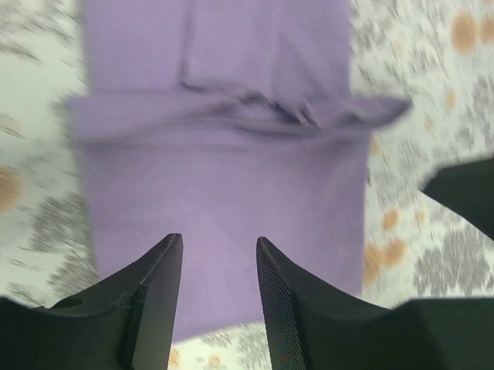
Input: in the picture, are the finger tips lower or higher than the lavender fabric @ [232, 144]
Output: lower
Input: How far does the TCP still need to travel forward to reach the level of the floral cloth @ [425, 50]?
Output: 24.4cm
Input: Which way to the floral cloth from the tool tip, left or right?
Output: right
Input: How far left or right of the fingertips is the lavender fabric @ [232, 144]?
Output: 1.1cm right
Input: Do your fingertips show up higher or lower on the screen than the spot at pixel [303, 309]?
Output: higher
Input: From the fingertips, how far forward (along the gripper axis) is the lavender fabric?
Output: 12.0cm
